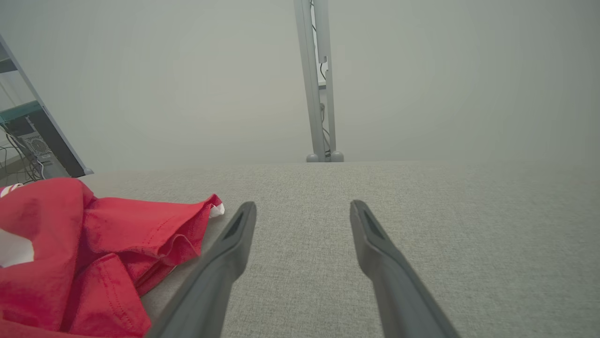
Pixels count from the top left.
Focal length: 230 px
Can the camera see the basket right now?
No

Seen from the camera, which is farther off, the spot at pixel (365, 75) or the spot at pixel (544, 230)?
The spot at pixel (365, 75)

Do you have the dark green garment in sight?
No

